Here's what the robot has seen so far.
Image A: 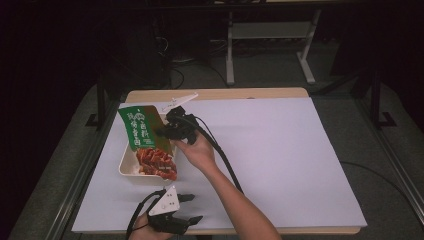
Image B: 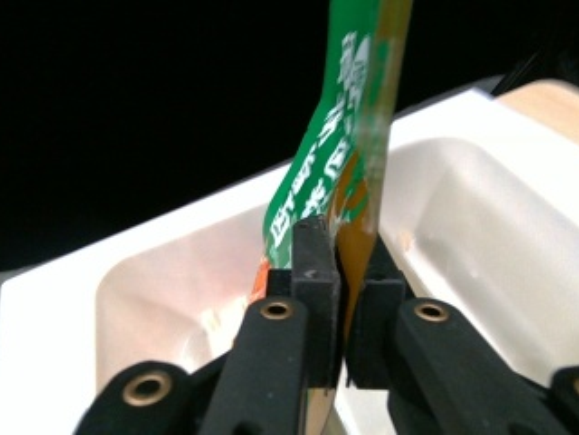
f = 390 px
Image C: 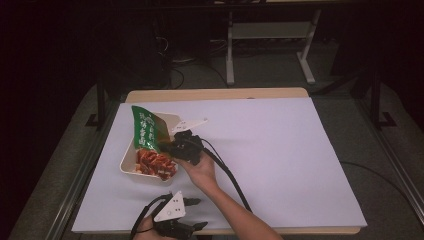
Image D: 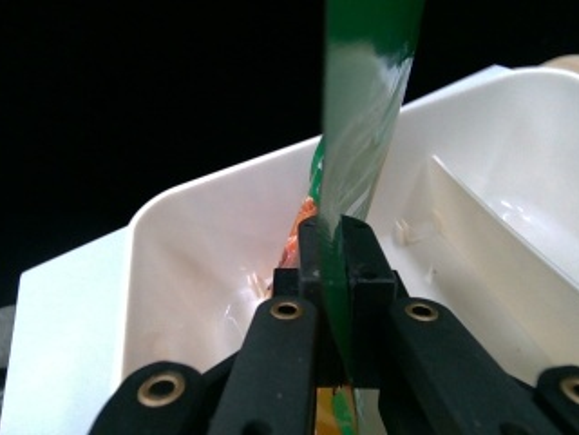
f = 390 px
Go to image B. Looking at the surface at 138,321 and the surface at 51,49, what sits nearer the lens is the surface at 138,321.
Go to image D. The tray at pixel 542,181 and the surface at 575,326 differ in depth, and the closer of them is the surface at 575,326.
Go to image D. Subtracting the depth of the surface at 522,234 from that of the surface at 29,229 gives 0.674 meters.
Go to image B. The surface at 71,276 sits 0.334 meters from the camera.
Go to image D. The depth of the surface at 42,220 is 0.901 meters.
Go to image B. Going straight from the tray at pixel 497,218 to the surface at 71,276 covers 0.330 meters.
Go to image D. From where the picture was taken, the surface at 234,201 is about 0.219 meters away.
